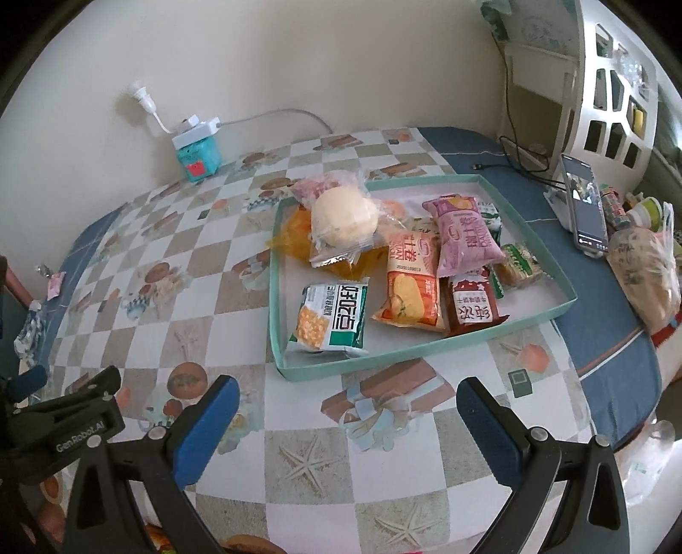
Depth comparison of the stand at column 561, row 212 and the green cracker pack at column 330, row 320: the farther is the stand.
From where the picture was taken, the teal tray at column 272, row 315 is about 8.5 inches away.
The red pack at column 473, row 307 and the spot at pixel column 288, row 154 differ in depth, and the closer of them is the red pack at column 473, row 307.
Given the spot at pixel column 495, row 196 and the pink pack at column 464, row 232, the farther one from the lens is the spot at pixel column 495, row 196.
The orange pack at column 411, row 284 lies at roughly 8.3 inches from the camera.
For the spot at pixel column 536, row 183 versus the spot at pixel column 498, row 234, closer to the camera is the spot at pixel column 498, row 234.
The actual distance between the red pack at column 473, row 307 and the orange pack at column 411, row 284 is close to 2.2 inches.
